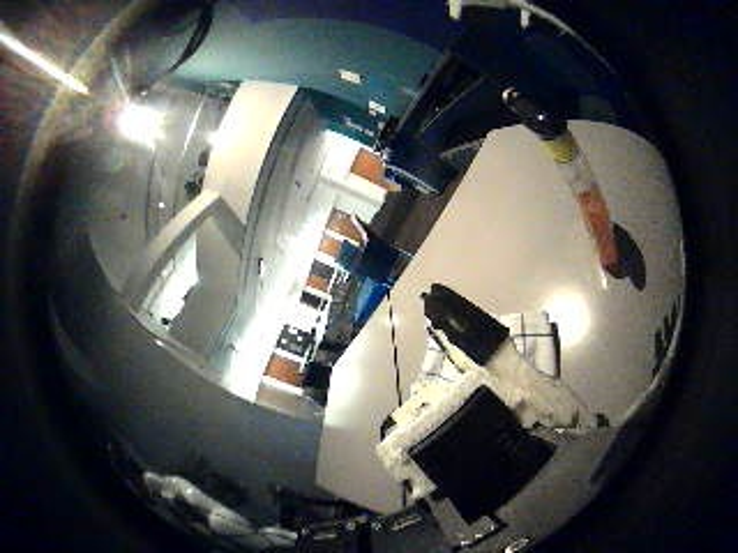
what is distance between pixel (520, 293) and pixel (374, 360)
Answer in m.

0.60 m or so.

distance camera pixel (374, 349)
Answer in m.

Roughly 0.73 m from the viewpoint.

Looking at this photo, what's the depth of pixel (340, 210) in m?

Somewhere near 5.36 m.

